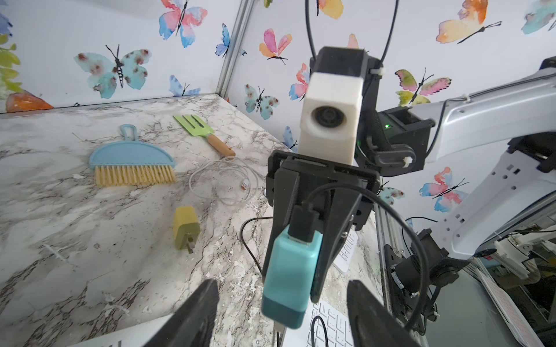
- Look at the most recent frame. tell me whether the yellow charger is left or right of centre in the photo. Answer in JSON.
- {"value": "left"}
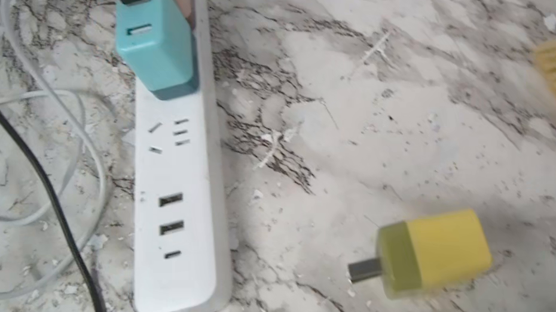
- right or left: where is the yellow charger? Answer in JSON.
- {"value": "right"}
